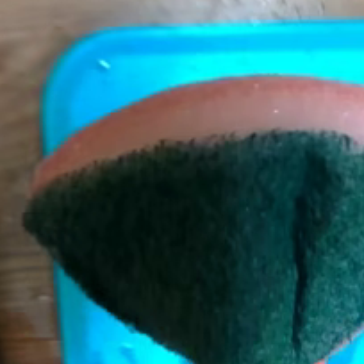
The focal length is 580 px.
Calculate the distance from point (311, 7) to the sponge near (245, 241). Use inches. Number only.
12.8
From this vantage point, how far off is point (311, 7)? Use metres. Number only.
0.360
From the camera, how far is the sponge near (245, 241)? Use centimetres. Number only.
6.7
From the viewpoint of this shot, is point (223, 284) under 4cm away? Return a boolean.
false
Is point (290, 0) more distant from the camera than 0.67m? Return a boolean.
false
